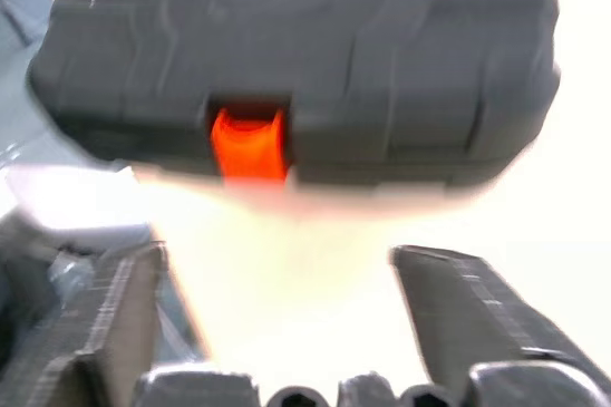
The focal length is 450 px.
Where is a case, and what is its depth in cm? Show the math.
Location: (291, 45)
Edge pixels: (31, 83), (558, 83)
Size in the image = 558 - 31 = 527 px
Physical size ≈ 21.9 cm
Distance = focal length · physical size / size in the image = 450 · 21.9 / 527 = 18.7 cm
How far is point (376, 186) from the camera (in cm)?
20.4
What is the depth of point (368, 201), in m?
0.221
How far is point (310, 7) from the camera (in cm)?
19.1
